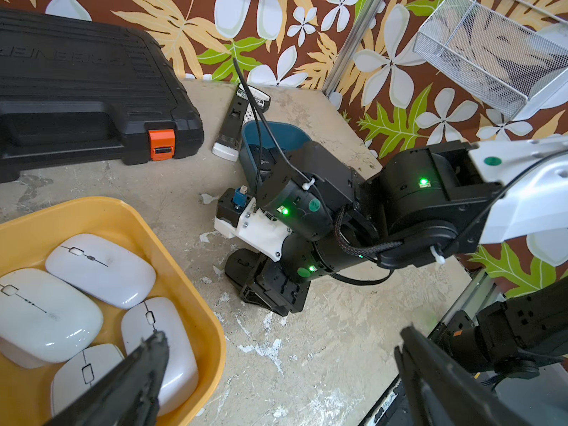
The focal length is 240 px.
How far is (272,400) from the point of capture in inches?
11.76

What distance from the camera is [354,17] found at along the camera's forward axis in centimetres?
73.0

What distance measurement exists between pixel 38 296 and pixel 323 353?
1.122 feet

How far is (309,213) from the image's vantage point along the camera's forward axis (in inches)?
7.61

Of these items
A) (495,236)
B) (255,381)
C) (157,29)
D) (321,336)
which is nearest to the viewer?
(495,236)

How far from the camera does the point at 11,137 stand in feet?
0.976

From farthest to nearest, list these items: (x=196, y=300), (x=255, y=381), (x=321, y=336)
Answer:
(x=321, y=336) > (x=255, y=381) > (x=196, y=300)

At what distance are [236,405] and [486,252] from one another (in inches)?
27.37

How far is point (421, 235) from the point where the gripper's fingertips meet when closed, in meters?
0.127

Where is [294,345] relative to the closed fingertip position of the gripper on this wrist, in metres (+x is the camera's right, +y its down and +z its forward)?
(0.014, 0.128, 0.248)

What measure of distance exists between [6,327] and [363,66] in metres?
0.947

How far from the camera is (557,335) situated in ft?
0.944

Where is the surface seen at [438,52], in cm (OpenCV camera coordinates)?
(38.4, -37.3, 57.8)

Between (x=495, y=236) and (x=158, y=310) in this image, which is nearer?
(x=495, y=236)

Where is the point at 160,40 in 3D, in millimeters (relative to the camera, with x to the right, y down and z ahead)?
(-268, -354, 521)

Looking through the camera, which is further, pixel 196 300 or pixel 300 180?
pixel 196 300

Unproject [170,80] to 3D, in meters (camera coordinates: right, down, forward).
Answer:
(-0.201, -0.221, 0.426)

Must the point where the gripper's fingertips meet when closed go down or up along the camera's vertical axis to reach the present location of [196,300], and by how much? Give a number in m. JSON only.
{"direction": "down", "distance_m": 0.041}

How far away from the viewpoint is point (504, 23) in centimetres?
50.2

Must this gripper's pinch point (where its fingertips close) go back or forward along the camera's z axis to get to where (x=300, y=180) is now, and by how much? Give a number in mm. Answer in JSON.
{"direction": "forward", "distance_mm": 84}

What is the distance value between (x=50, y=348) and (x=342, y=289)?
378mm

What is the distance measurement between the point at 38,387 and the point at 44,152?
24.4 cm

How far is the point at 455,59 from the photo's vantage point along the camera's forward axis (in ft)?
1.833

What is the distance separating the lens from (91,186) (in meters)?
0.352

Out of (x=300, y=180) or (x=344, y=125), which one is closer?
(x=300, y=180)

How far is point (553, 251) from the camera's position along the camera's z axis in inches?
20.49

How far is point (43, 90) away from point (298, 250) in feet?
1.252
